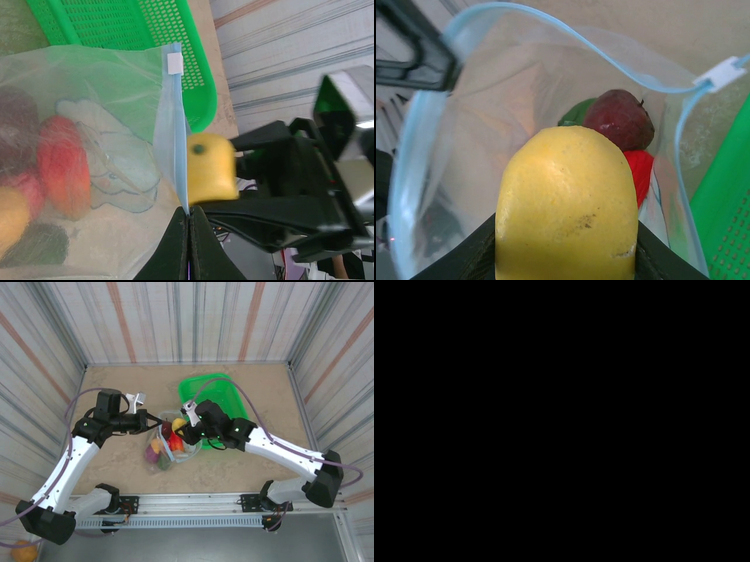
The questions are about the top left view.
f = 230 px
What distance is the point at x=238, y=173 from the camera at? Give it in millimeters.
approximately 204 mm
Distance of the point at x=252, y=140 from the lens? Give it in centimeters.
approximately 17.1 cm
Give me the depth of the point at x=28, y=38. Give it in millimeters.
approximately 292 mm
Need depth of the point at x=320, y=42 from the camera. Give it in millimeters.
approximately 632 mm
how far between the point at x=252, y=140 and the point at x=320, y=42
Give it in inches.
approximately 24.7 in
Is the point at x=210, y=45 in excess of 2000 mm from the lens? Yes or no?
no
